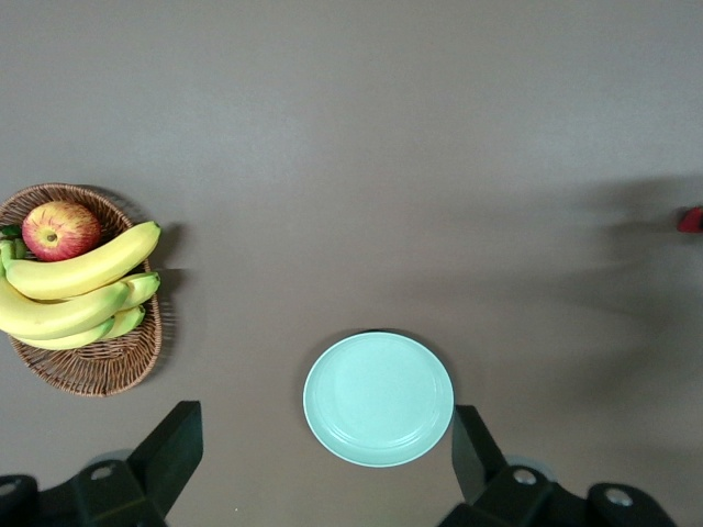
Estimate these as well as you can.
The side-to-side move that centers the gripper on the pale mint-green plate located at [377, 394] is four centimetres right.
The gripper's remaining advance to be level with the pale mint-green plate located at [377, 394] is forty-one centimetres.
